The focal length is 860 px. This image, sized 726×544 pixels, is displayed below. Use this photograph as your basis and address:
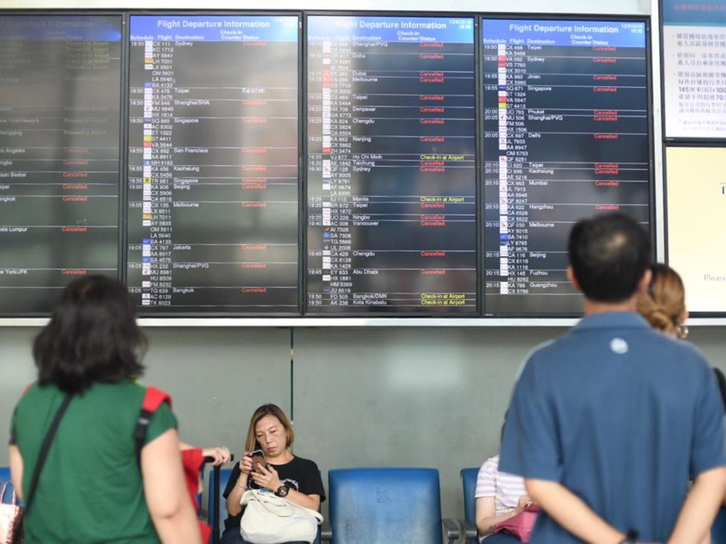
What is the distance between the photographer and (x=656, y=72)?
419 centimetres

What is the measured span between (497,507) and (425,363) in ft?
2.85

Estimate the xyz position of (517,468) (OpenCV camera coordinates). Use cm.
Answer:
(32, 41, 179)

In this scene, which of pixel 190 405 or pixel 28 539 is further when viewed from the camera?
pixel 190 405

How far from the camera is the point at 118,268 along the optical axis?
3.96 metres

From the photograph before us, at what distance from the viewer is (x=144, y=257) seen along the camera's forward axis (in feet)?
13.0

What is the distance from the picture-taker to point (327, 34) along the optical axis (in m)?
4.08

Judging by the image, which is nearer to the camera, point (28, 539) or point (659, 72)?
point (28, 539)

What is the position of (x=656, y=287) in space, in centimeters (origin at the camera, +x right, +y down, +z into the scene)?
(71, 4, 208)

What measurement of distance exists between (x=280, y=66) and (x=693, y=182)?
2.08 meters

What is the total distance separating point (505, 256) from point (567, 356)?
233 cm

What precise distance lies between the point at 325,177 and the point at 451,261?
0.71 meters

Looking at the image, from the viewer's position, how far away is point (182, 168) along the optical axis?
4.00 m

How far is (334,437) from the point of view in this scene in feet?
13.8

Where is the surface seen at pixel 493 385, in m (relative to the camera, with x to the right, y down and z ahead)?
(0.65, 0.57, 4.29)

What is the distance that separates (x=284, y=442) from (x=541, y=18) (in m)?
2.36

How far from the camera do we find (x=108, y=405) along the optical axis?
6.12 ft

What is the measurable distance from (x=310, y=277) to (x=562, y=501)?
2393mm

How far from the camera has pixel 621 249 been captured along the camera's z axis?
5.67ft

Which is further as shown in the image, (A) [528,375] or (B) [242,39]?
(B) [242,39]

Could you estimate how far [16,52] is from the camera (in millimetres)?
4023
